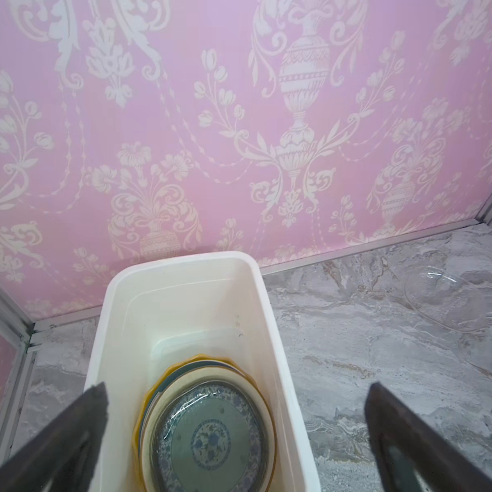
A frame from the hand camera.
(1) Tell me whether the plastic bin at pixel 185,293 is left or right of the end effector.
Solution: Left
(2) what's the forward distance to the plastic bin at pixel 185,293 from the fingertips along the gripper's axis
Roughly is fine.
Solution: 13 inches
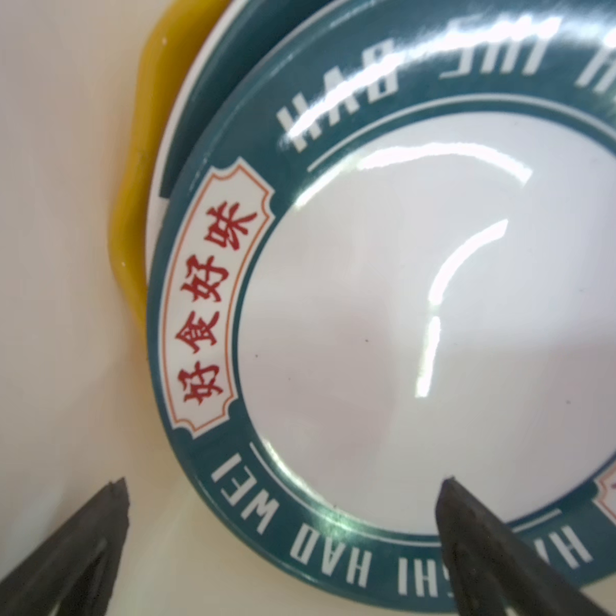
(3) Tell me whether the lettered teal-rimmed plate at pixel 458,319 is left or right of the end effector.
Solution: Right
